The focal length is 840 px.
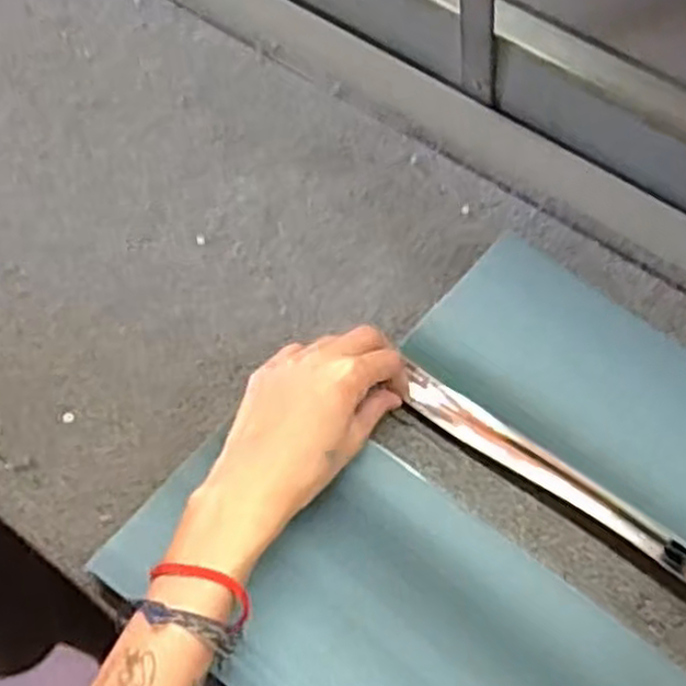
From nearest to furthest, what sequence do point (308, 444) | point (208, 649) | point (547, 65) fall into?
point (208, 649), point (308, 444), point (547, 65)

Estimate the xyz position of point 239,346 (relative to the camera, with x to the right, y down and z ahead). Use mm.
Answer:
(-63, 3, 535)

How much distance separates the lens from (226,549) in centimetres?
39.8

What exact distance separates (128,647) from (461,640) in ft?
0.517

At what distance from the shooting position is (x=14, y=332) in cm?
56.2

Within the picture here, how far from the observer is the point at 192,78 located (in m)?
0.657

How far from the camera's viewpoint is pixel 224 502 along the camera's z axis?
0.411 m

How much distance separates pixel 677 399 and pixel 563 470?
7.5 centimetres

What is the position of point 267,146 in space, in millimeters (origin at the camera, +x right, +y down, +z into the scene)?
(-52, -140, 612)

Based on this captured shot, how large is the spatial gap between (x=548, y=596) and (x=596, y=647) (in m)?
0.033

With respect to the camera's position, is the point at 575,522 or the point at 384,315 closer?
the point at 575,522

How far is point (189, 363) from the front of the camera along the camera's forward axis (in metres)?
0.534

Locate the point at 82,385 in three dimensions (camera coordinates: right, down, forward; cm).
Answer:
(-15.8, 2.6, 53.9)

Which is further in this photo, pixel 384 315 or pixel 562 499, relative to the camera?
pixel 384 315

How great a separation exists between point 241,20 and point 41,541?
419 mm

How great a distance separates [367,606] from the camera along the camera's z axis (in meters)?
0.428

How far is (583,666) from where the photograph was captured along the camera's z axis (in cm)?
39.8

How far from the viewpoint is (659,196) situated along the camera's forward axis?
52.8 centimetres

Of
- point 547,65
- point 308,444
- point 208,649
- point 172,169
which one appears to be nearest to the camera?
point 208,649

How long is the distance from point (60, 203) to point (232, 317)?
16.2cm

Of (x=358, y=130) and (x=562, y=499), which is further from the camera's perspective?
(x=358, y=130)

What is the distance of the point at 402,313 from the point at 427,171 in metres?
0.116

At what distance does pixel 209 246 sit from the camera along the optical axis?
57.6cm
